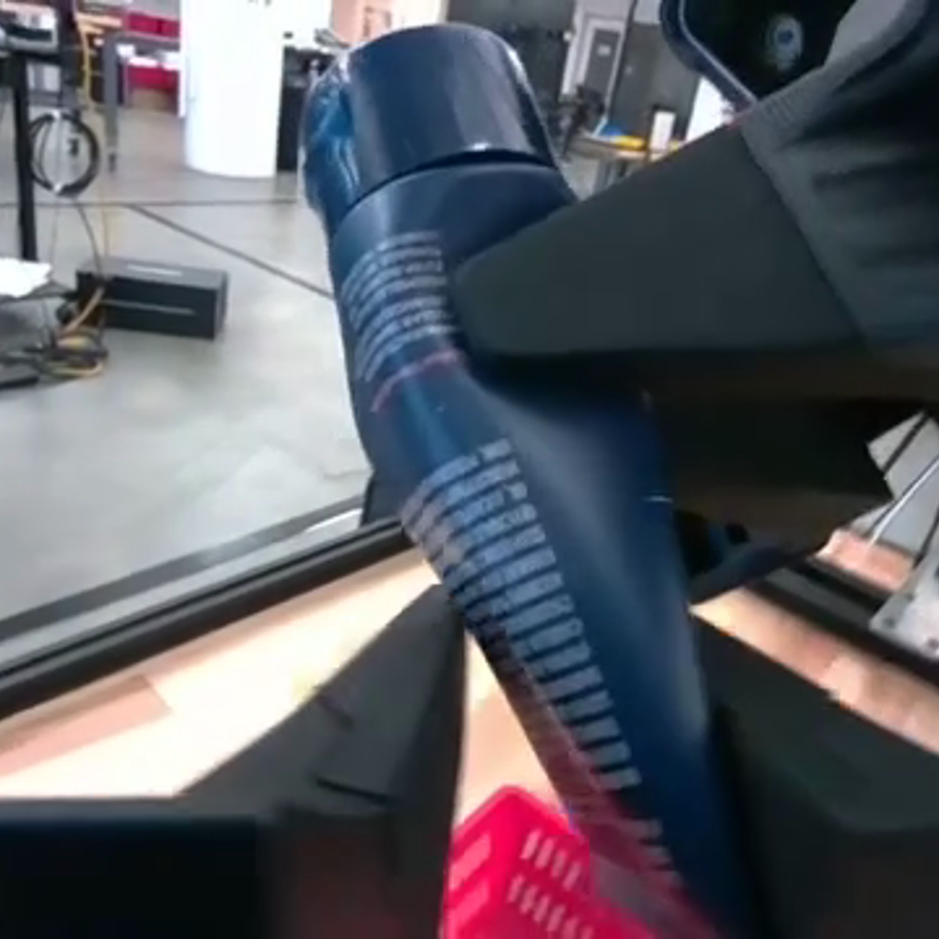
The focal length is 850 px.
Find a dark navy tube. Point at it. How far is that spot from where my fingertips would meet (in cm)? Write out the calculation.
Where the fingertips would meet: pixel (549, 626), depth ≈ 11.0 cm
Dark navy tube: pixel (520, 460), depth ≈ 8.6 cm
Ahead = object depth - fingertip depth = 8.6 - 11.0 = -2.4 cm
Right of the fingertips ≈ -0.5 cm
Down from the fingertips ≈ -2.1 cm
Straight-line distance = sqrt(ahead^2 + right^2 + down^2) = sqrt((-2.4)^2 + (-0.5)^2 + (-2.1)^2) = 3.2 cm
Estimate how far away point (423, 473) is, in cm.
8.9
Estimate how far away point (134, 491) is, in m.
2.28
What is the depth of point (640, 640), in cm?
8.2
